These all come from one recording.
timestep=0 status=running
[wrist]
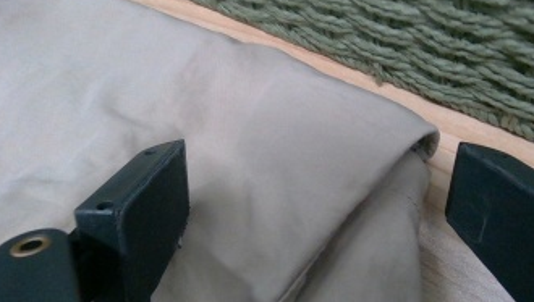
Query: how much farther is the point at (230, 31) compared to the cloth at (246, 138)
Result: 3.1 inches
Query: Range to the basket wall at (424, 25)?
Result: 4.6 inches
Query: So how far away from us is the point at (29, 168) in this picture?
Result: 4.7 inches
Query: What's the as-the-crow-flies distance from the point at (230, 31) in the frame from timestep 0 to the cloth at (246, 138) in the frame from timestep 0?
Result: 3.8 inches
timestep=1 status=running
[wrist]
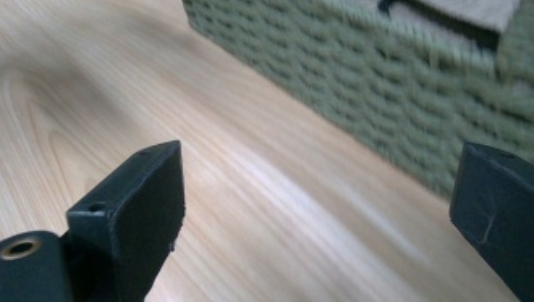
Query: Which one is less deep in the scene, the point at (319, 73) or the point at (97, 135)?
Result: The point at (319, 73)
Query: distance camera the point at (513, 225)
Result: 2.8 inches
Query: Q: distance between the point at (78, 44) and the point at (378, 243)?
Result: 11.3 inches
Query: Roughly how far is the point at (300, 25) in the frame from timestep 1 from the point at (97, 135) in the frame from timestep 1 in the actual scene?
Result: 5.6 inches
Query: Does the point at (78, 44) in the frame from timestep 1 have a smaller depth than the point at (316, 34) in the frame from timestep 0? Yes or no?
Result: No
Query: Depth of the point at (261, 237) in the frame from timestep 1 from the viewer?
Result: 6.3 inches
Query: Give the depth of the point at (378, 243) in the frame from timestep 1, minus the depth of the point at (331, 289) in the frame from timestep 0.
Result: 2.8 inches
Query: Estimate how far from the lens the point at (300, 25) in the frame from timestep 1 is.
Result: 6.6 inches
